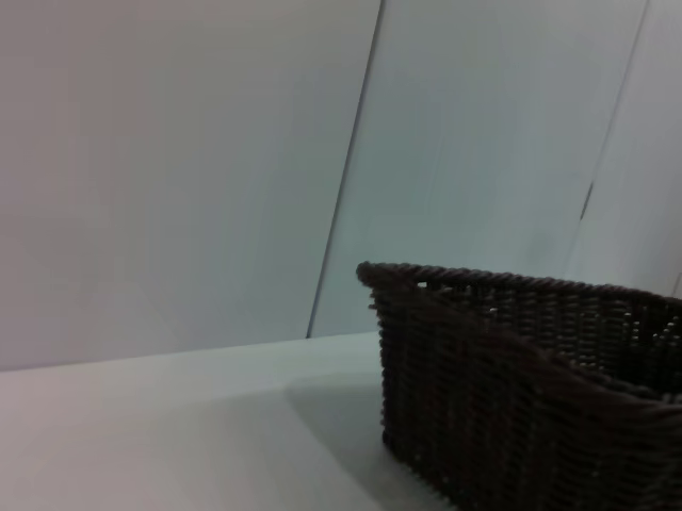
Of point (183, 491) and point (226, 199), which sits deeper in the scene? It's point (226, 199).
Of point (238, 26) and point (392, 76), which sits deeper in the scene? It's point (392, 76).
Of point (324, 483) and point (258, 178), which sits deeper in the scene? It's point (258, 178).
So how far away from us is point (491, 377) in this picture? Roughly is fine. I'd estimate 14 in.
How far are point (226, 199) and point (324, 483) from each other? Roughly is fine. Looks like 8 in.
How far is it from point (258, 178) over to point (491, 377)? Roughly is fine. Looks like 9 in.
